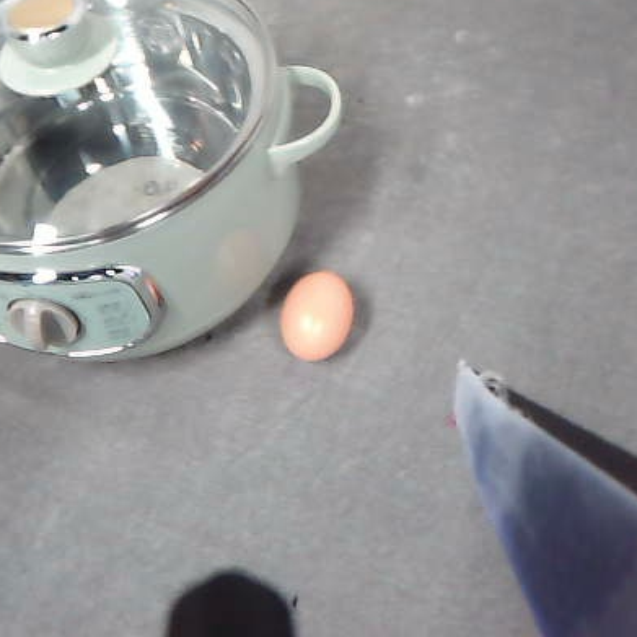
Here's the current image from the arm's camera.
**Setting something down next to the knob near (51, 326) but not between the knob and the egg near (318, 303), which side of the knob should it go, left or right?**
Left.

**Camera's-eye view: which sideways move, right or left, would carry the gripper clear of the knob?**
Right.

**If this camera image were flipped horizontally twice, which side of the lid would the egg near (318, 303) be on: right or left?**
Right.

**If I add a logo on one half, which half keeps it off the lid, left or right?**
Right.

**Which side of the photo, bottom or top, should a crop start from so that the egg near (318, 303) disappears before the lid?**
Bottom.

